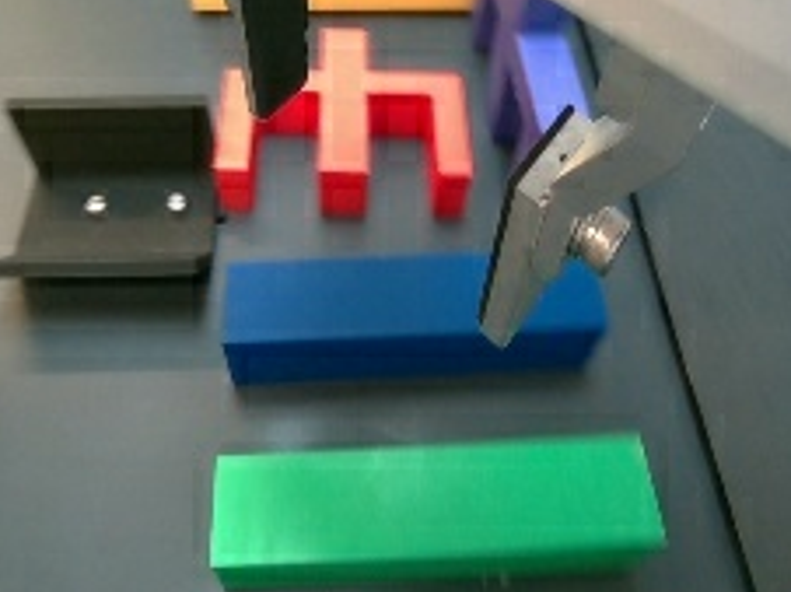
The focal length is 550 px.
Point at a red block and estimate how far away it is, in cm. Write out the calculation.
Position in the image: (344, 103)
Edge pixels: (218, 122), (467, 122)
Apparent size = 467 - 218 = 249 px
Physical size ≈ 15.7 cm
Depth = focal length · physical size / apparent size = 550 · 15.7 / 249 = 34.7 cm
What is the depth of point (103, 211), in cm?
34.0
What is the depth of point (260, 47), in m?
0.147
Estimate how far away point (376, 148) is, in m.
0.377
